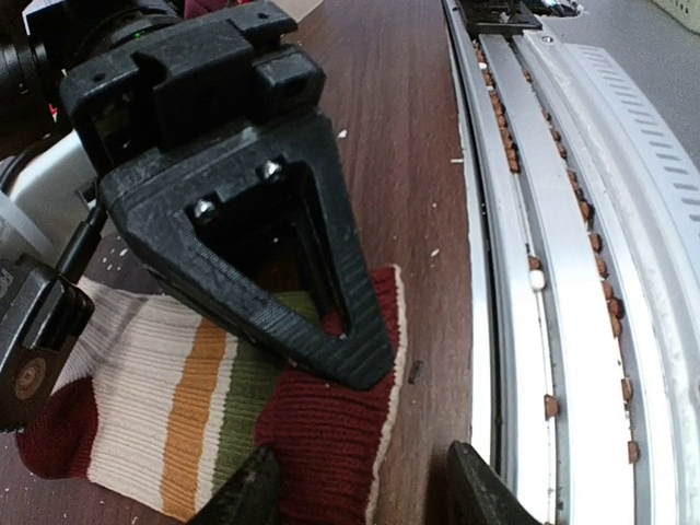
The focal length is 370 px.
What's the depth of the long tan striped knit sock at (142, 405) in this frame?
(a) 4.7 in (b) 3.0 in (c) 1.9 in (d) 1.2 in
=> a
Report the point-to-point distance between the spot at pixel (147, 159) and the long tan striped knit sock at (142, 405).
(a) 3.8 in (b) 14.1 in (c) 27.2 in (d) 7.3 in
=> a
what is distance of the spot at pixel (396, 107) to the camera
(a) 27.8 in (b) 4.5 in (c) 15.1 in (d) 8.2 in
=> d
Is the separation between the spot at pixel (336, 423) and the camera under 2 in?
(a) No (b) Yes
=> a
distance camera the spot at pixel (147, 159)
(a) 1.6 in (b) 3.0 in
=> b
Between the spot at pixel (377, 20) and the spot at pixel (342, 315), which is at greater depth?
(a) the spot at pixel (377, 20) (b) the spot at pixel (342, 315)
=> a
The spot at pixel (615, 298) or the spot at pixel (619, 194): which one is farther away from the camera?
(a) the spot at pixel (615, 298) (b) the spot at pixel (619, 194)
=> b
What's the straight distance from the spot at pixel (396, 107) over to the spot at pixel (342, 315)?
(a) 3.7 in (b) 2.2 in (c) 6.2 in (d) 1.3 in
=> c
